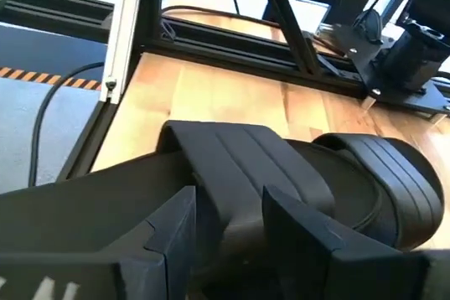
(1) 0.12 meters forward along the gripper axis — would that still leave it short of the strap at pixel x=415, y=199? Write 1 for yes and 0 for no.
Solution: 0
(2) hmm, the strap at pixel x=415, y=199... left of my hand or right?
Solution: right
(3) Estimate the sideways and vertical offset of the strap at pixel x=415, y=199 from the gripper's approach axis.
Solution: right by 0.123 meters / down by 0.034 meters
